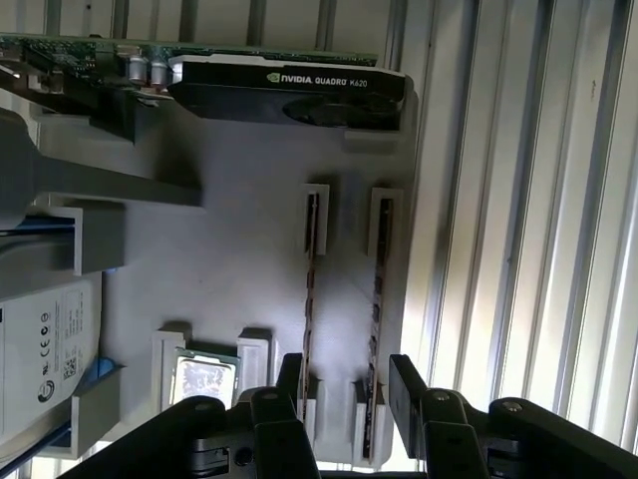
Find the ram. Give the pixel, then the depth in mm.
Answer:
(310,289), 204 mm

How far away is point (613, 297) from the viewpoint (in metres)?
0.220

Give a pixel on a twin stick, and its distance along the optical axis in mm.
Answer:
(379, 270), 206 mm

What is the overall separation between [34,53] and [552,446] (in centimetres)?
21.0

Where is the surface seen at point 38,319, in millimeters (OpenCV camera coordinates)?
(-128, 35, 177)

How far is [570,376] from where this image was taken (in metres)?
0.224

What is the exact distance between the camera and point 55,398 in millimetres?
190

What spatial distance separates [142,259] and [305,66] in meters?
0.146

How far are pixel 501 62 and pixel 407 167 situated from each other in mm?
77

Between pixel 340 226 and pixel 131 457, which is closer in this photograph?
pixel 131 457

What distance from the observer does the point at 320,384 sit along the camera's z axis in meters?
0.224

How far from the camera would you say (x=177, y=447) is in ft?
0.299

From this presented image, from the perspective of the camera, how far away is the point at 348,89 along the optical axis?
0.143 m

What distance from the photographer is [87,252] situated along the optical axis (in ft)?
0.627

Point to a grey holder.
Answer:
(230, 270)

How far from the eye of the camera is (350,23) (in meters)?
0.215

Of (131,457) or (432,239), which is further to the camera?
(432,239)

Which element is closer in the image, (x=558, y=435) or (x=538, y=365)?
(x=558, y=435)

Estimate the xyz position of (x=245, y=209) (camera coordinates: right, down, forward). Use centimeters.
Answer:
(-4.1, -1.9, 21.9)

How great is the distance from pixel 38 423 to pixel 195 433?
0.447 ft
